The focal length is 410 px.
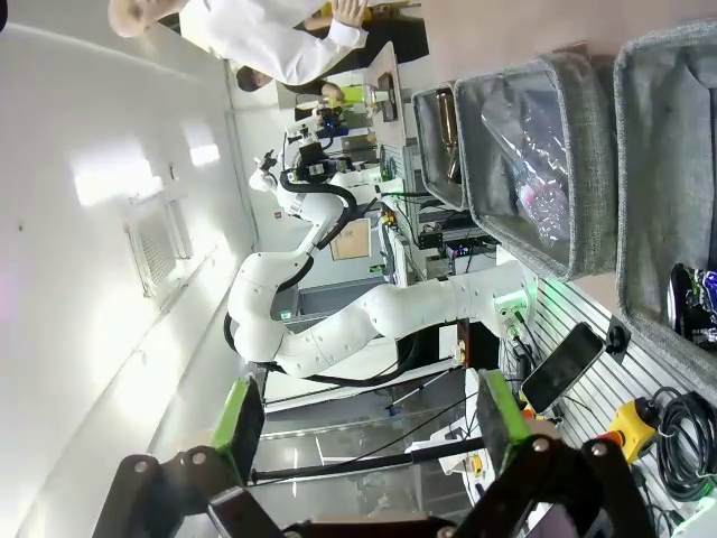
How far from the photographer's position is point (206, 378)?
3079 millimetres

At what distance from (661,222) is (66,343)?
2.285m

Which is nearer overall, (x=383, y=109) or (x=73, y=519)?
(x=73, y=519)

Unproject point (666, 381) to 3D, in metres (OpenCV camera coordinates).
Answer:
(0.451, 0.154, 0.457)

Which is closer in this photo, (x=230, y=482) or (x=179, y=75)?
(x=230, y=482)

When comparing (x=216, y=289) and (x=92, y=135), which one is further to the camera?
(x=216, y=289)

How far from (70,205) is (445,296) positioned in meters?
2.129

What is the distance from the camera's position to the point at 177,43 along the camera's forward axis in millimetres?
3527

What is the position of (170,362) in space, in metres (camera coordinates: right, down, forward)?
(-1.346, 0.611, 2.632)

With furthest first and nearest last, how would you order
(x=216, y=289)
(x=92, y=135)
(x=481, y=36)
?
(x=216, y=289)
(x=92, y=135)
(x=481, y=36)

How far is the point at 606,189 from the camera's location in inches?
12.49

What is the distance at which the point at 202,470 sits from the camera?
0.299 ft

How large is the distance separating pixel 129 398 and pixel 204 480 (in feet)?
8.200

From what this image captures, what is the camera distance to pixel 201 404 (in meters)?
2.884

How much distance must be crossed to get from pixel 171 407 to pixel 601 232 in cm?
279.5

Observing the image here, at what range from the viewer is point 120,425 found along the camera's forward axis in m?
1.924

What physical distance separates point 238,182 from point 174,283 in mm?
2419

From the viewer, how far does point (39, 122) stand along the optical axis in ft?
5.285

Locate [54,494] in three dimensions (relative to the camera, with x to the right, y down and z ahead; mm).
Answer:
(-1408, 1006, 1274)

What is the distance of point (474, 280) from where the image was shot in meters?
0.946

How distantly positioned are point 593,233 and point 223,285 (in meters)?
3.941

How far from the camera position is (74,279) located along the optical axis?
6.012 feet

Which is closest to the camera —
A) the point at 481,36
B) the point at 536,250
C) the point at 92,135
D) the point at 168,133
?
the point at 536,250
